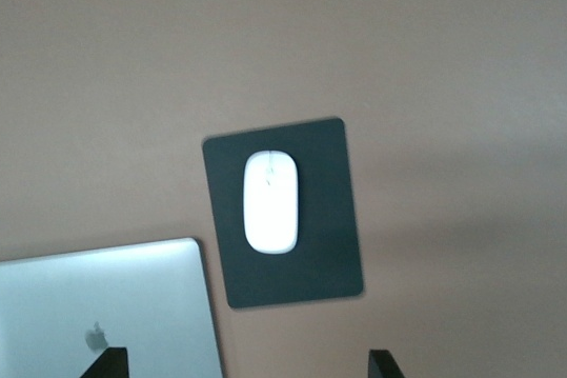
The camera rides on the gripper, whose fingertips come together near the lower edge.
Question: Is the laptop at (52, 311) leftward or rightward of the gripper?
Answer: left

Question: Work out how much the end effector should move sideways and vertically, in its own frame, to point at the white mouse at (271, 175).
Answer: 0.008 m right, 0.082 m up

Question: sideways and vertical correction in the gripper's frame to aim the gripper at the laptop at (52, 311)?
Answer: 0.269 m left, 0.087 m down

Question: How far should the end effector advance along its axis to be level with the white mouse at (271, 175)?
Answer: 0.289 m

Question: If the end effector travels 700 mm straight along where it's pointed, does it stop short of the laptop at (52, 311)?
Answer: no

